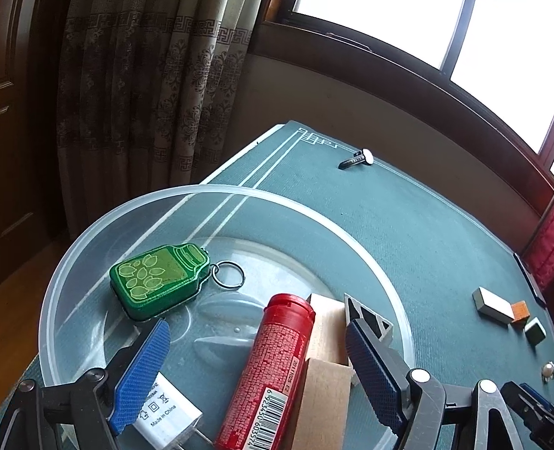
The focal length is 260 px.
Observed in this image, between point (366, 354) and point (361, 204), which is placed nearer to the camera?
point (366, 354)

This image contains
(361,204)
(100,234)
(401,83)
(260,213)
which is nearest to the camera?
(100,234)

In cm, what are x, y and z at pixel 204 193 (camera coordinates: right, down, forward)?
(-5.8, -2.6, 20.6)

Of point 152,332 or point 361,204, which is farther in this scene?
point 361,204

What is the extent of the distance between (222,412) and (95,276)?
114 millimetres

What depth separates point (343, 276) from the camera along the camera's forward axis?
8.23 inches

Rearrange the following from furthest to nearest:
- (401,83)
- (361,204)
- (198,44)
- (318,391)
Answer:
1. (401,83)
2. (198,44)
3. (361,204)
4. (318,391)

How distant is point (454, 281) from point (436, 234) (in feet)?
0.318

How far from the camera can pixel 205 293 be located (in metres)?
0.169

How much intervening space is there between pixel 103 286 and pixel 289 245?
6.09 inches

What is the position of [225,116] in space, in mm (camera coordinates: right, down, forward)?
(-151, -337, 758)

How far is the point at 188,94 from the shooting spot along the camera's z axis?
0.618 m

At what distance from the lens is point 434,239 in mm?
344

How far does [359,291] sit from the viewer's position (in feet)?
0.644

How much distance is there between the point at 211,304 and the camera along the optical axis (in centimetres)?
16.4

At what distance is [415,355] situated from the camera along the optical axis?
0.179 metres

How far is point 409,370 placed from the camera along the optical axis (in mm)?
71

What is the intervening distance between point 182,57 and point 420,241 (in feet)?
2.268

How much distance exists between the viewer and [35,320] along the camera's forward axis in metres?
0.626

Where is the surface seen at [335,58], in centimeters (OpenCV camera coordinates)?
(16.8, -45.7, 60.9)

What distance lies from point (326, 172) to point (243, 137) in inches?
19.69

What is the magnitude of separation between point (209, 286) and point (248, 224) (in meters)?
0.081

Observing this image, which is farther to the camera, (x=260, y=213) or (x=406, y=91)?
(x=406, y=91)
